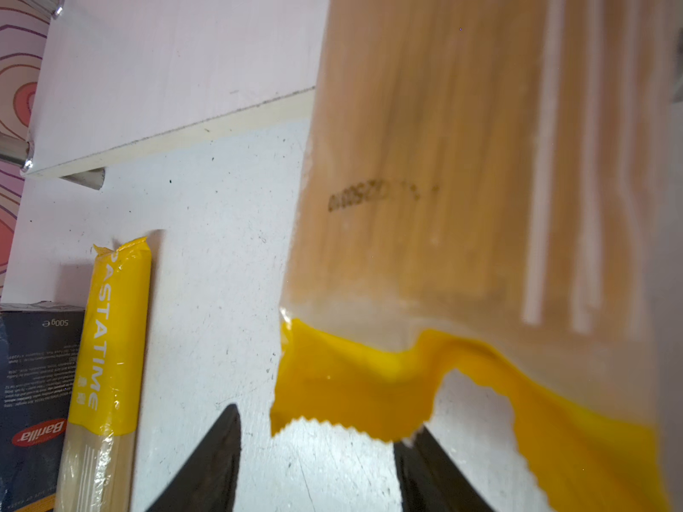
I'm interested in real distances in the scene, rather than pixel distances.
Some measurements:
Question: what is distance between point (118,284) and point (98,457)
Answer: Around 12.8cm.

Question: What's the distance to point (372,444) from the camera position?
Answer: 14.8cm, roughly.

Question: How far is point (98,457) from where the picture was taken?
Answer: Maybe 20.8cm.

